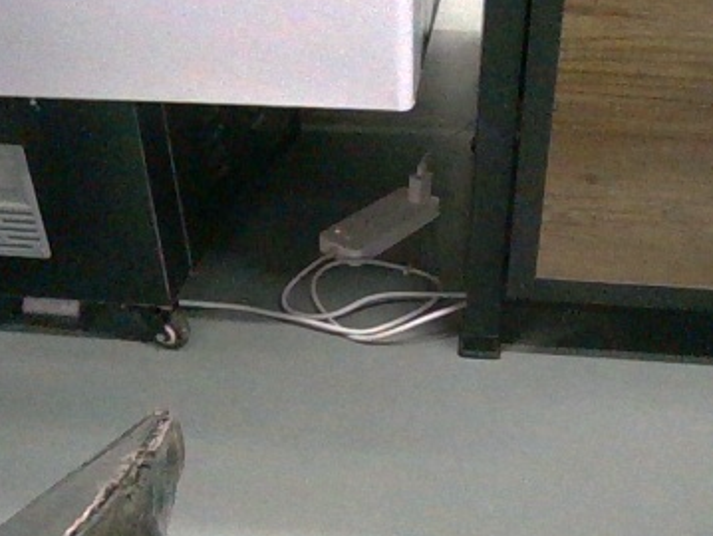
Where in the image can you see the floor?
(644, 390)

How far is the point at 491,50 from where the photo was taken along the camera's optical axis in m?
0.78

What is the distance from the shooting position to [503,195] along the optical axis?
85.5cm

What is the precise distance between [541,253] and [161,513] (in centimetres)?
82.3

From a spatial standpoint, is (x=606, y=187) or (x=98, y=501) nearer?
(x=98, y=501)

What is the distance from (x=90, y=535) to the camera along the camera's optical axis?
7.8 cm

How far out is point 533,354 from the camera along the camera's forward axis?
3.160ft

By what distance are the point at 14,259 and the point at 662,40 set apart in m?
0.78

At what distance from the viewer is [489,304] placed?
0.93m

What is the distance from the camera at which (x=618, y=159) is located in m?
0.81

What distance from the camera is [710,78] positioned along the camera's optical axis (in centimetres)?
75.6

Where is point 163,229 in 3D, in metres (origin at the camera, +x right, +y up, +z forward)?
(-0.228, 0.046, 0.968)

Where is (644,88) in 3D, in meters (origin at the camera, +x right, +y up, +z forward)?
(0.288, 0.180, 0.771)

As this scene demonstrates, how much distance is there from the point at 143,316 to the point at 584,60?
1.997 feet

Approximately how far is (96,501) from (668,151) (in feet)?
2.66

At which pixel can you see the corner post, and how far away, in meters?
[503,90], 0.795 meters

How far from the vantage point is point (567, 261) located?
88.4cm
